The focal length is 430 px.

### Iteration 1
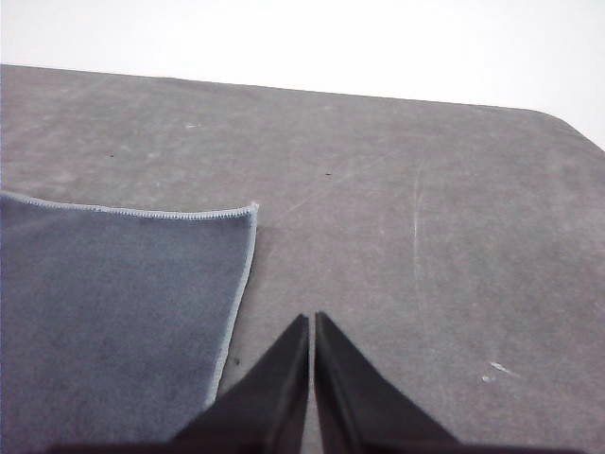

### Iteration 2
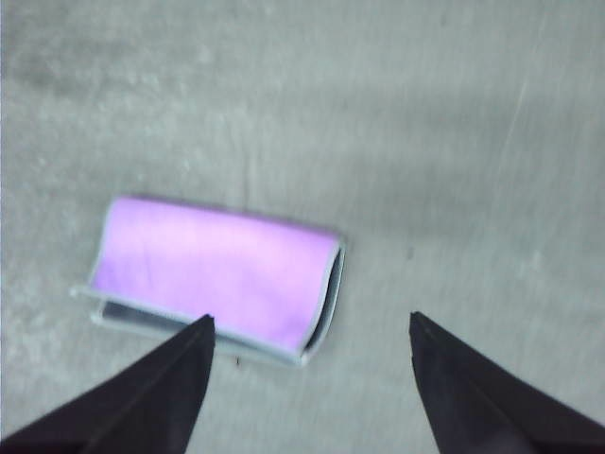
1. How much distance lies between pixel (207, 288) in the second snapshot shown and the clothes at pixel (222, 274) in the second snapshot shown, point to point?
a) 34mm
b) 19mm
b) 19mm
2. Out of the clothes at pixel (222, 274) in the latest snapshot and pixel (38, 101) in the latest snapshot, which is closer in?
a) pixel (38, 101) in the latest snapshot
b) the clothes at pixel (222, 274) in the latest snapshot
b) the clothes at pixel (222, 274) in the latest snapshot
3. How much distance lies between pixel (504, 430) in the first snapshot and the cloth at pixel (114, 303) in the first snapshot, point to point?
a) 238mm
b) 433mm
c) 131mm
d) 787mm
a) 238mm
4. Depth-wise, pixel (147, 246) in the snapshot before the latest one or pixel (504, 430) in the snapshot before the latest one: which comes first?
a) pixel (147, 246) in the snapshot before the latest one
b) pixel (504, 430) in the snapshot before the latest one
b) pixel (504, 430) in the snapshot before the latest one
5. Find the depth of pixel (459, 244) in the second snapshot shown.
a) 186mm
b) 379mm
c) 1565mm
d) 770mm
b) 379mm
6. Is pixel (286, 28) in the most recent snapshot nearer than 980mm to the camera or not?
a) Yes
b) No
a) Yes
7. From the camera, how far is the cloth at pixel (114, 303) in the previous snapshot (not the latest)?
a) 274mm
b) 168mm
a) 274mm
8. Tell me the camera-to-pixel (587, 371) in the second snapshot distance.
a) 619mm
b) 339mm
b) 339mm
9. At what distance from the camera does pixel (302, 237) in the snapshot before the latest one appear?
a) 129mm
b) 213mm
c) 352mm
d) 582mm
c) 352mm
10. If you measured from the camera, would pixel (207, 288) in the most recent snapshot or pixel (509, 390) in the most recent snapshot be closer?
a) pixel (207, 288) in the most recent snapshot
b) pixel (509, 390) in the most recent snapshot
b) pixel (509, 390) in the most recent snapshot
